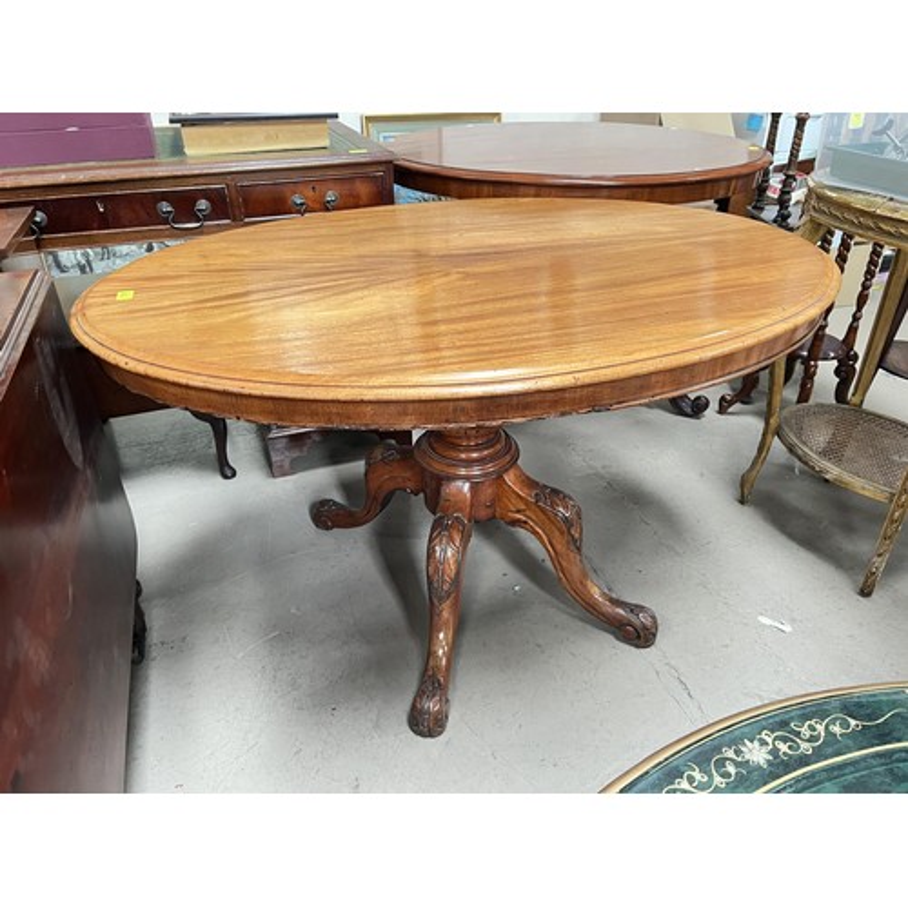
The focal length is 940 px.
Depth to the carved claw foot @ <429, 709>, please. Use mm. Maybe 1784mm.
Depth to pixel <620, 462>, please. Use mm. Maybe 2626mm.
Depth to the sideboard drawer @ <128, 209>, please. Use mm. Maybe 2101mm.
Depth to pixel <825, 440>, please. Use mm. Maybe 2275mm.
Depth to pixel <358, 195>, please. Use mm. Maybe 2304mm.
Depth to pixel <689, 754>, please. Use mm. Maybe 1242mm.
